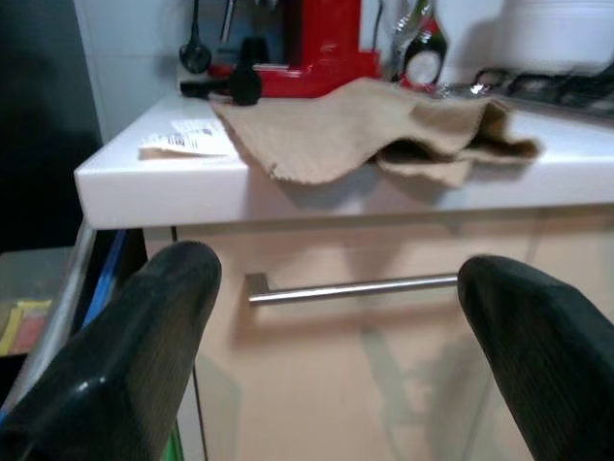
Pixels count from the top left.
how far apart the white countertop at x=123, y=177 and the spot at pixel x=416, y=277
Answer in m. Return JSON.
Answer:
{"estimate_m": 0.210}
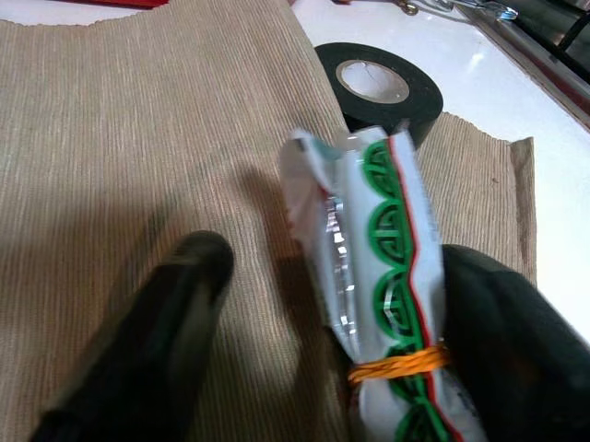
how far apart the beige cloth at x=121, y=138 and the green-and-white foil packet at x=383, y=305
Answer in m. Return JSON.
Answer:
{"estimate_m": 0.116}
